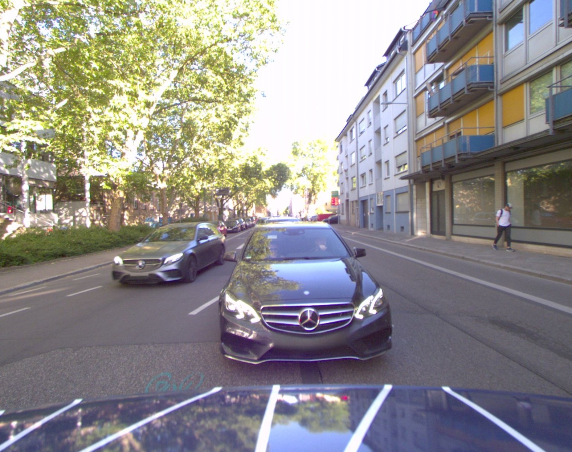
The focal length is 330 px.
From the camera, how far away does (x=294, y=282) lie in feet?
12.6

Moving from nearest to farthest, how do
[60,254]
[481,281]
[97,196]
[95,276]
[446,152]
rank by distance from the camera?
[481,281] → [95,276] → [60,254] → [446,152] → [97,196]

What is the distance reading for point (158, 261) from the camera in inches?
296

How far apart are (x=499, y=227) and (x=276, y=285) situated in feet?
38.5

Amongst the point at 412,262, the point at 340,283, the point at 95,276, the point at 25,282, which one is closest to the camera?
the point at 340,283

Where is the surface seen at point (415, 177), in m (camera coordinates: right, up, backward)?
(7.45, 2.79, -19.19)

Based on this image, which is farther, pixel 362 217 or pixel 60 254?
pixel 362 217

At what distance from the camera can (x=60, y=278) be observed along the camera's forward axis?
10.1 m

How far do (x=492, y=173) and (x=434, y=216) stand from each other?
18.1 ft

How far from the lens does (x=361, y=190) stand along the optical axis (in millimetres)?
35690

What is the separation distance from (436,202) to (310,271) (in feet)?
54.2

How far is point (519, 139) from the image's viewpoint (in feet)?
40.1

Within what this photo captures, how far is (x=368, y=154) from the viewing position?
32.3m

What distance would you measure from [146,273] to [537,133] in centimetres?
1304

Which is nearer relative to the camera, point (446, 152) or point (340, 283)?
point (340, 283)

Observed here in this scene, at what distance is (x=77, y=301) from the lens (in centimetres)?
715

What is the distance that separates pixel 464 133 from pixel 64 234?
19.4 meters

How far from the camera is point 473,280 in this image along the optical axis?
8.54 meters

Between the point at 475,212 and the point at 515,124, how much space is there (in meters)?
5.72

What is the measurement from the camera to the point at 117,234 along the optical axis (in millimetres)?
18163

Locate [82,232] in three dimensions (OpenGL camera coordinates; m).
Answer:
(-10.35, -0.31, -16.50)

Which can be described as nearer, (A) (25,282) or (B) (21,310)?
(B) (21,310)

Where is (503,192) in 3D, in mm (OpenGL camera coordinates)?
(8435, 1296, -13088)
